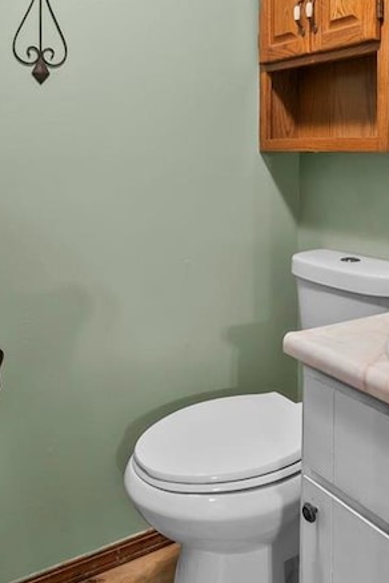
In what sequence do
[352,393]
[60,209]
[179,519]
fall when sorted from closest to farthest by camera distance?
[352,393] < [179,519] < [60,209]

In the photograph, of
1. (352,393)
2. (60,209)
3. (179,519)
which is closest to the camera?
(352,393)

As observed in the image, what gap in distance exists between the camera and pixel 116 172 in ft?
5.98

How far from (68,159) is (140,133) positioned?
0.24m

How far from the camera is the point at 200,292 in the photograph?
2048 mm

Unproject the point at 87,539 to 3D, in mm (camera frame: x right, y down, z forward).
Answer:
(-315, 721, 2000)

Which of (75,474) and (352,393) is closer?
(352,393)

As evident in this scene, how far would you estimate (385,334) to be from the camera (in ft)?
4.16

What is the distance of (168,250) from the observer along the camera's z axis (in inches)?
77.1

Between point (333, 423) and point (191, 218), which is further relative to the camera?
point (191, 218)

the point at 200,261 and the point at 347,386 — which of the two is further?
the point at 200,261

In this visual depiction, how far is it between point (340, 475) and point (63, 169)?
3.63ft

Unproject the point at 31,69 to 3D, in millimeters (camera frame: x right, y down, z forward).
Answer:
(-461, -627, 1632)

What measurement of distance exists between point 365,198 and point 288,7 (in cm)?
68

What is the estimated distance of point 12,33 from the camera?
62.5 inches

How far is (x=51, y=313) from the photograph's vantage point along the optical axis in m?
1.81

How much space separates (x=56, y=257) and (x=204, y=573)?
0.90 m

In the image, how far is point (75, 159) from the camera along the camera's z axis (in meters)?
1.75

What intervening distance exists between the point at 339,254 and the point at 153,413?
79 cm

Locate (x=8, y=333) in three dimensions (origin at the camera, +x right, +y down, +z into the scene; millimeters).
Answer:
(-516, 102, 1762)

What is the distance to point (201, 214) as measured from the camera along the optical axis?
1994 mm

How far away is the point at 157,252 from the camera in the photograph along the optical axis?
1941 millimetres

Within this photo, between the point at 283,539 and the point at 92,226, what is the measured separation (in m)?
0.98
